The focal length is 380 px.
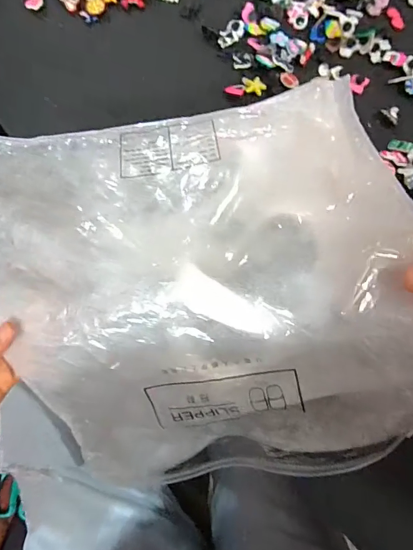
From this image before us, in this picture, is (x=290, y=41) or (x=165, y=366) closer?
(x=165, y=366)

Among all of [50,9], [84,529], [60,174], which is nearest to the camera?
[60,174]

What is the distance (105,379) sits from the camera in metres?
0.307

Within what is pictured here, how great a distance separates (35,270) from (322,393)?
0.235 m

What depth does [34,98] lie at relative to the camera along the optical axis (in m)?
0.488

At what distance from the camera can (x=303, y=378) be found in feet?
0.893

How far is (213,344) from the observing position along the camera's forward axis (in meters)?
0.275

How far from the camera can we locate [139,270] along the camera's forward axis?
0.896 ft

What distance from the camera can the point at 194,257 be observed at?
0.876 feet

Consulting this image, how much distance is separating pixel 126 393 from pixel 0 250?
0.498ft

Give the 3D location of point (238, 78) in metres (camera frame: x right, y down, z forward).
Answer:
(0.041, -0.244, 0.487)

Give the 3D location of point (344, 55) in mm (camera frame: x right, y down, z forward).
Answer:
(176, -278, 496)

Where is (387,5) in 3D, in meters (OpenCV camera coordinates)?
(0.236, -0.351, 0.509)

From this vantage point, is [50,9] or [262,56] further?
[50,9]

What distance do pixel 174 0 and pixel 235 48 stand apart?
0.127 m

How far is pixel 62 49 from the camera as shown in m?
0.516

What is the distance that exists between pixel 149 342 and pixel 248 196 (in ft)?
0.429

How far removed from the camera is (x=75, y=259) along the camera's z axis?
291 millimetres

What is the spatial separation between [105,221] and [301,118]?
0.602 ft

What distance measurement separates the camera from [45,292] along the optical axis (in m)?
0.293

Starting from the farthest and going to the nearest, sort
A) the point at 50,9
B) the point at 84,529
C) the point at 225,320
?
the point at 50,9, the point at 84,529, the point at 225,320

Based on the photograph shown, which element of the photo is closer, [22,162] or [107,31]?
[22,162]

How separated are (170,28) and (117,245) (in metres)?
0.383
